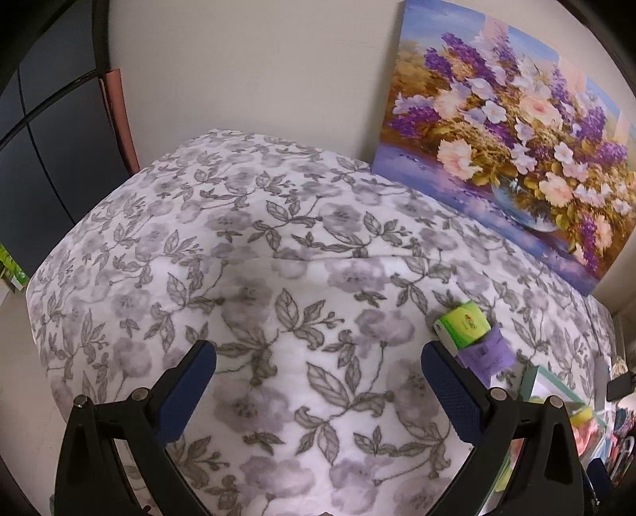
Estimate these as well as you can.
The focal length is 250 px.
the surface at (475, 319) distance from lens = 10 inches.
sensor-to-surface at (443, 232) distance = 14 inches.
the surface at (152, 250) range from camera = 12 inches.
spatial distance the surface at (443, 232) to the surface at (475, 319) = 7 inches.
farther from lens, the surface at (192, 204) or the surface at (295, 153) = The surface at (295, 153).
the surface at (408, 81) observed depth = 12 inches.
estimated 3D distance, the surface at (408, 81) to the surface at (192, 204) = 17 inches.
